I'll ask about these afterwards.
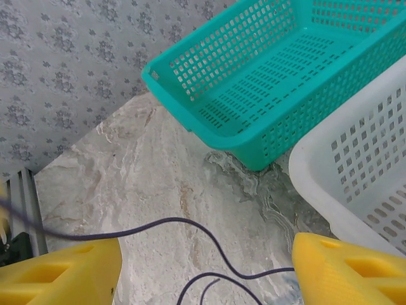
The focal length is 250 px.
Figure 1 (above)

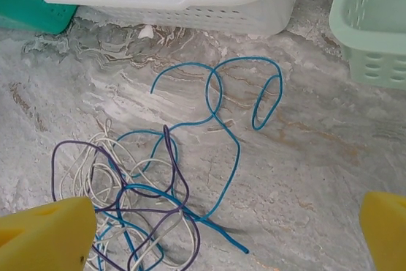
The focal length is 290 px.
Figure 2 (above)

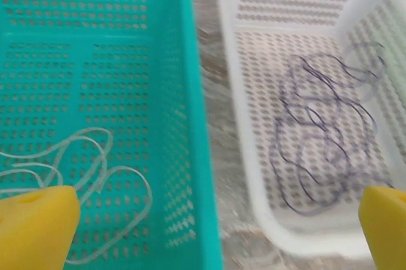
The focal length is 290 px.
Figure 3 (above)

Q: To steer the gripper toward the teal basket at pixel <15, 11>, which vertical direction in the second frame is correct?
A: Up
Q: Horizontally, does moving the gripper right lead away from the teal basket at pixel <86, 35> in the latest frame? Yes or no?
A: Yes
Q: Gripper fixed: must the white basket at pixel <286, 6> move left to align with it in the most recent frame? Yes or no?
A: Yes
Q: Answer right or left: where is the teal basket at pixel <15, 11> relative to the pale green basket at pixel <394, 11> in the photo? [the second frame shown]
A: Left
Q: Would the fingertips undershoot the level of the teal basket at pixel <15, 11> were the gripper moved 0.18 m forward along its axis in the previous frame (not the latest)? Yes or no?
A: Yes
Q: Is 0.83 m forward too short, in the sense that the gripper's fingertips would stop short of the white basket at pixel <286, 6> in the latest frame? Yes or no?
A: No
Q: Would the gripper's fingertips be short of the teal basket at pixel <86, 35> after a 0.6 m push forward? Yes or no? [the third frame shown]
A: No
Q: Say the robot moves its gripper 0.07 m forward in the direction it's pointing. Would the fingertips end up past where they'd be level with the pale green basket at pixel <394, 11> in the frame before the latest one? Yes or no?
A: No
